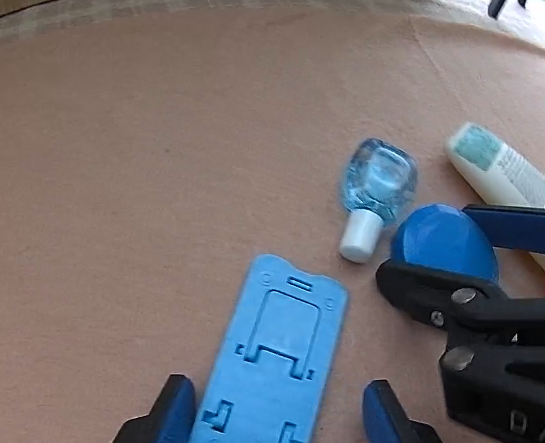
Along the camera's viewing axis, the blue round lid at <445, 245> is 157 mm out.
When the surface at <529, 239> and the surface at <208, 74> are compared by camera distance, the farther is the surface at <208, 74>.
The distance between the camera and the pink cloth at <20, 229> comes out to 140 mm.
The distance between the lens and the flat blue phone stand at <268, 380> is 130 mm.
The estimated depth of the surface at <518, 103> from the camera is 256 mm.
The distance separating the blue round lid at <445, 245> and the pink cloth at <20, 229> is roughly 178 mm.
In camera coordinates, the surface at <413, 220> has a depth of 161 mm.
